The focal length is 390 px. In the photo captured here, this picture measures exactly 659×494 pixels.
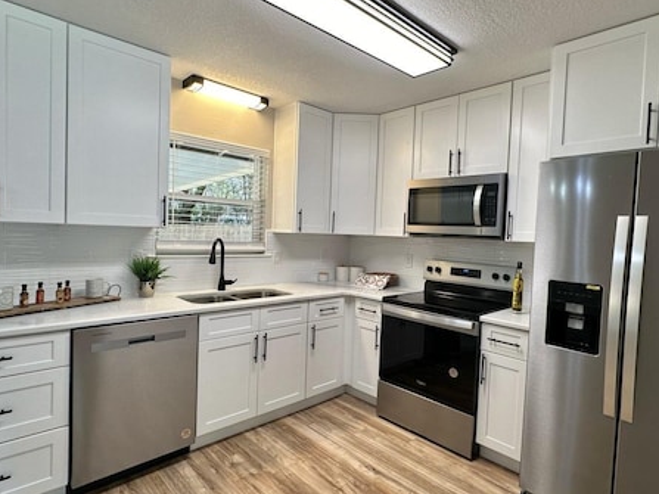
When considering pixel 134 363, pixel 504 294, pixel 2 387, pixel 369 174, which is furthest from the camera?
pixel 369 174

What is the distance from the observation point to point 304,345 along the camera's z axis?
3.00 metres

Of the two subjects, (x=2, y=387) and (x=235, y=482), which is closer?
(x=2, y=387)

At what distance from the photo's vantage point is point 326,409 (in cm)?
313

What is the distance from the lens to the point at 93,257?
8.45 ft

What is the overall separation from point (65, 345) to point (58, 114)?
1199 millimetres

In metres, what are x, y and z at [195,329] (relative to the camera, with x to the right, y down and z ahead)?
(-0.80, 0.50, 2.40)

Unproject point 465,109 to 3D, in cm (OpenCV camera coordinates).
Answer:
(100, -100, 283)

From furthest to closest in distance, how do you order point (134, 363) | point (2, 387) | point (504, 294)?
point (504, 294)
point (134, 363)
point (2, 387)

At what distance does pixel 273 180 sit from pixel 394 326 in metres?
1.66

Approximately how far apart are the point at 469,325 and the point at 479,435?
2.28 ft

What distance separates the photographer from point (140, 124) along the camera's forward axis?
7.93 feet

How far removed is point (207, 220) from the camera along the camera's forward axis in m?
3.22

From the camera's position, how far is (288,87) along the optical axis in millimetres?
2911

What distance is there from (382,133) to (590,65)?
1.73 meters

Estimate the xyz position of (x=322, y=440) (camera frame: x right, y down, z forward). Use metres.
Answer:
(-0.04, 1.31, 2.66)

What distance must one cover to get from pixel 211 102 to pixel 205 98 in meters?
0.06

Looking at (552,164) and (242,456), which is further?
(242,456)

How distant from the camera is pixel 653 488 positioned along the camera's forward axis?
161cm

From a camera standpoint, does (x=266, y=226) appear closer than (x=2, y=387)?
No

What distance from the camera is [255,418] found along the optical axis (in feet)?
9.17

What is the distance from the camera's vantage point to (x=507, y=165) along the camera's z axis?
8.54ft

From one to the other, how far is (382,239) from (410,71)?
1732 millimetres
